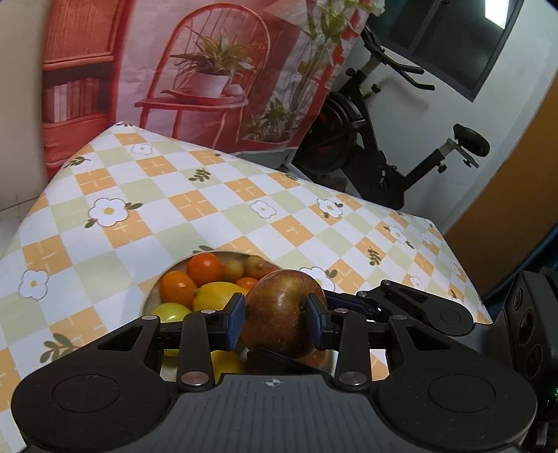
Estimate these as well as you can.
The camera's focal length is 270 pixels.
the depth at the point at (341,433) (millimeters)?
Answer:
40 mm
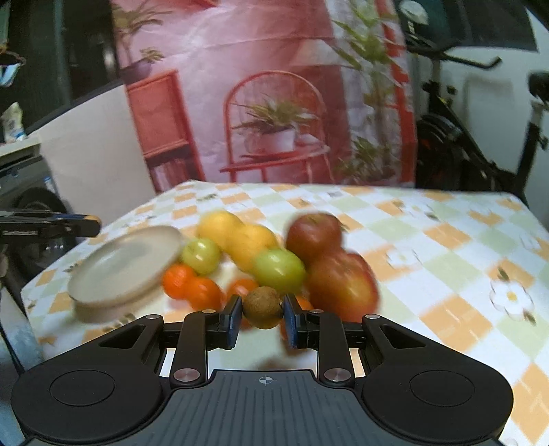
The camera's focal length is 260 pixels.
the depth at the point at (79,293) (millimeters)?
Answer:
291 mm
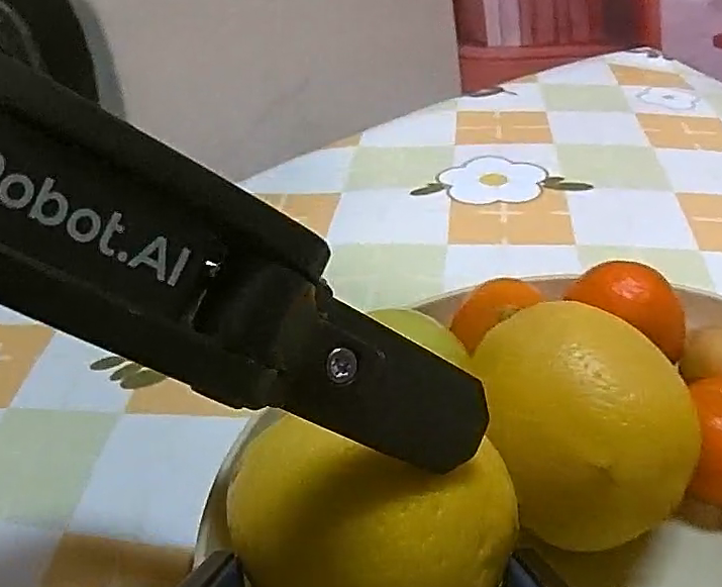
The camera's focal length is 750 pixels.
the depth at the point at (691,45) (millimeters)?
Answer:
703 mm
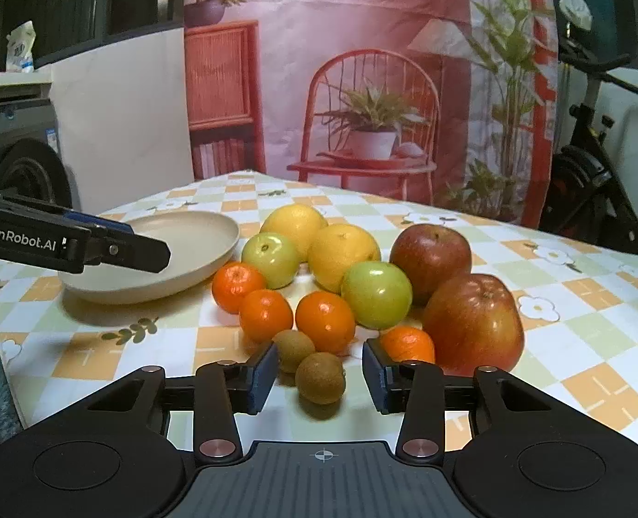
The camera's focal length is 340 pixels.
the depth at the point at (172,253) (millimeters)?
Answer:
346 mm
